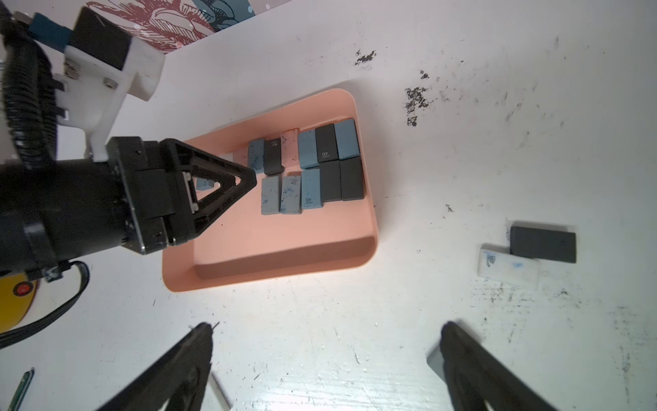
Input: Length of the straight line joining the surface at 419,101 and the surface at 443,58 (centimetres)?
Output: 5.7 cm
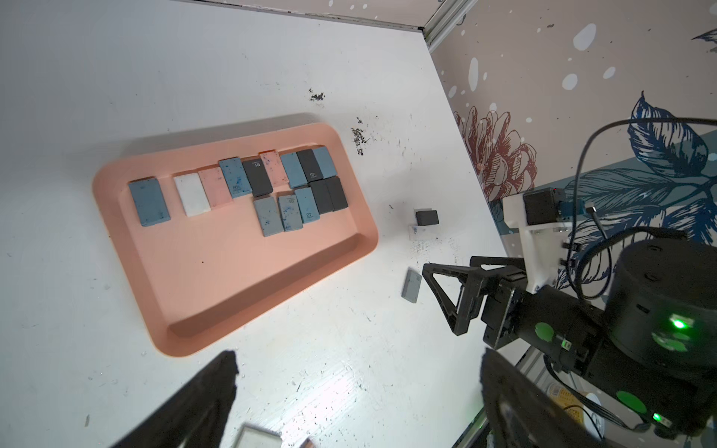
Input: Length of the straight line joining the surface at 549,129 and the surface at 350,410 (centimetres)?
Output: 57.7 cm
